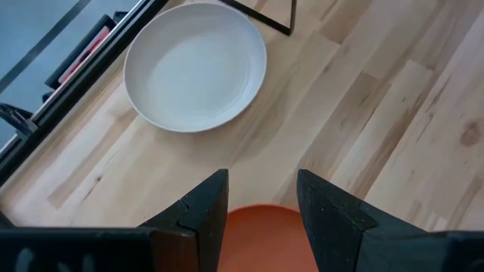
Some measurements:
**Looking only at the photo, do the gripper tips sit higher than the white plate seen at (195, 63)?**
no

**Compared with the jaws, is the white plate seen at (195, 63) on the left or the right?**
left

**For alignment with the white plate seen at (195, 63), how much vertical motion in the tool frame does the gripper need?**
up by 35 mm

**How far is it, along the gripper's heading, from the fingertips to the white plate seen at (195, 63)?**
285 mm

